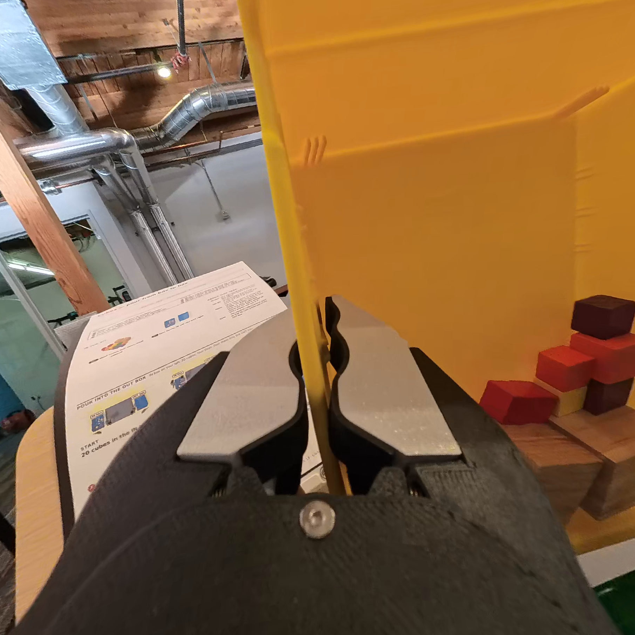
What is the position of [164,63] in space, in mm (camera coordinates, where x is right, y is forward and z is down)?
(-1326, 2503, -2195)

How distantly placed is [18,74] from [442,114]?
2.69 m

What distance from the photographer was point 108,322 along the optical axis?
1.505 feet

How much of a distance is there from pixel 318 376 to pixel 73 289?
275.7 cm

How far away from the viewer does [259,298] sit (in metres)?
0.42

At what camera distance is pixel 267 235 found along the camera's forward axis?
15.173 feet

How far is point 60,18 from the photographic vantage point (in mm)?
2075

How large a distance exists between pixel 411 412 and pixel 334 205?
0.423 ft

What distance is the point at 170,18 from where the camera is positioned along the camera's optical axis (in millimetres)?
2327

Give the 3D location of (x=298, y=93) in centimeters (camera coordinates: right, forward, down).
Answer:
(-0.8, 12.7, -9.9)

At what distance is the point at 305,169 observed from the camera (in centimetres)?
15.9

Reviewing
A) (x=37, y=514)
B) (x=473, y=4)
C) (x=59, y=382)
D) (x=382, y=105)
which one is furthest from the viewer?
(x=59, y=382)

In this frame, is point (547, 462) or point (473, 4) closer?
point (473, 4)

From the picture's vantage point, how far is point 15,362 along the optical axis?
13.840ft

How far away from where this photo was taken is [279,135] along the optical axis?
0.259 ft

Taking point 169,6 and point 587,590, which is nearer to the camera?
point 587,590

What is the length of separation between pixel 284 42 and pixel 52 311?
5.34 m

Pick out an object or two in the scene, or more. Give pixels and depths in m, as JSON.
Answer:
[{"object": "printed instruction sheet", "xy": [158, 354], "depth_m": 0.364}]
